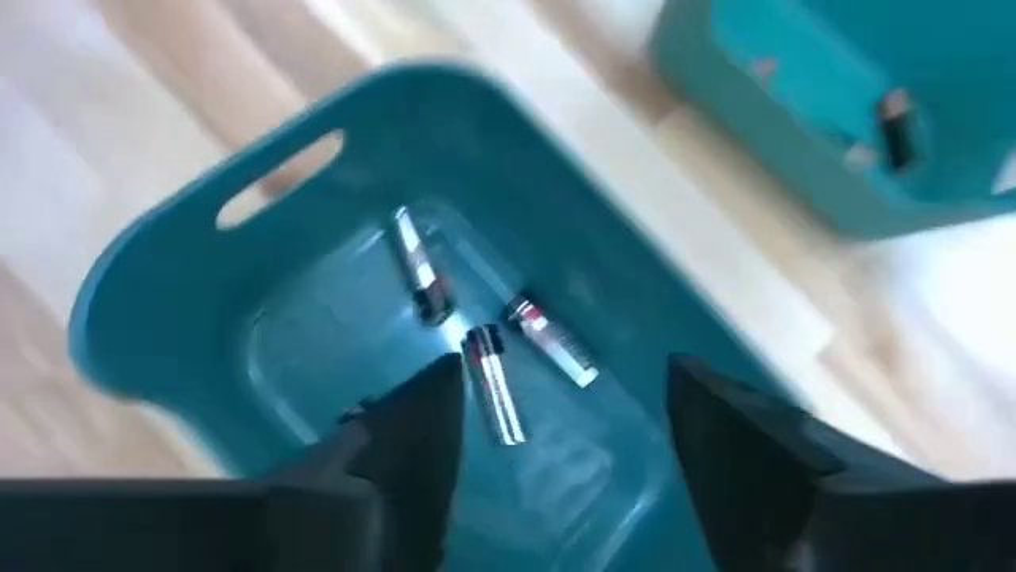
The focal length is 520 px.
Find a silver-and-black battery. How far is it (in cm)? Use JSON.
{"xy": [484, 347], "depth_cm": 22.4}
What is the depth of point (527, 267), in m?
0.234
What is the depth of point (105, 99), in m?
0.212
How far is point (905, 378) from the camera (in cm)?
28.2
